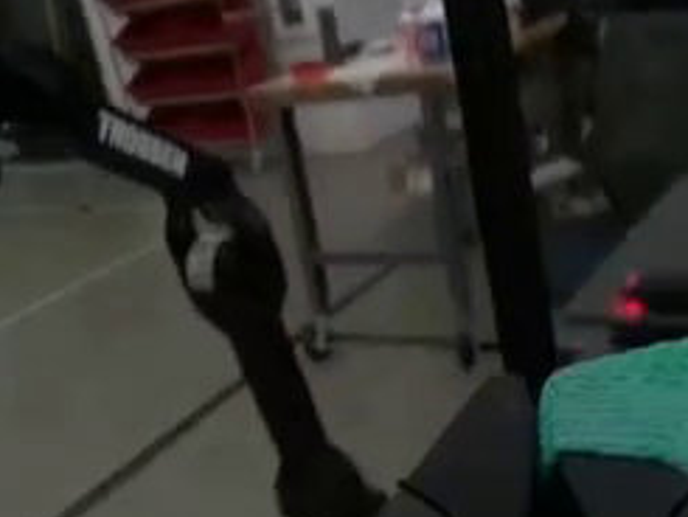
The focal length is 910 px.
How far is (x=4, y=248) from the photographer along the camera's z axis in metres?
5.326

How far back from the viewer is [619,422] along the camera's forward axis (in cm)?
8.5

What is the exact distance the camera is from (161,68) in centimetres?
551.1

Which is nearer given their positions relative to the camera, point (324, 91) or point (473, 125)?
point (473, 125)

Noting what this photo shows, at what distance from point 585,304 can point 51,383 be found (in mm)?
2961

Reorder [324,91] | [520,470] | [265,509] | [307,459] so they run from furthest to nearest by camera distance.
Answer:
1. [324,91]
2. [265,509]
3. [307,459]
4. [520,470]

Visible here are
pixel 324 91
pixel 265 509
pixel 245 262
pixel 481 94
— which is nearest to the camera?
pixel 481 94

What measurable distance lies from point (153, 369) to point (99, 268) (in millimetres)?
1473

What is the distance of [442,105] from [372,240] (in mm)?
739

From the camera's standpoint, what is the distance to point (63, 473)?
2983 mm

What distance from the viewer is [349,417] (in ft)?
9.651

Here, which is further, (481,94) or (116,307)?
(116,307)

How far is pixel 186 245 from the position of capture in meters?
0.715

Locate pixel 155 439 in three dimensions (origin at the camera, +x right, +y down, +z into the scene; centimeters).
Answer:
(-61.7, 60.3, 308.3)

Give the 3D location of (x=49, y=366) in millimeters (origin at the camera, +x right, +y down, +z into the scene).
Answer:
(-1209, 449, 3878)

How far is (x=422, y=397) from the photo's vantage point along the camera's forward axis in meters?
2.949

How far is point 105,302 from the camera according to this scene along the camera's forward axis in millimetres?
4572

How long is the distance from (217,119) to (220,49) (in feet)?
1.479

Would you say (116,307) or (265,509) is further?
(116,307)

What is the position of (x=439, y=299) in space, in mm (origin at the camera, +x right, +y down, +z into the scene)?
(392, 165, 3642)

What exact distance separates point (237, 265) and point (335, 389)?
2481mm

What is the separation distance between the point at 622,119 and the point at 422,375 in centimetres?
112.3

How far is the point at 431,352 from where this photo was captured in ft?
10.665
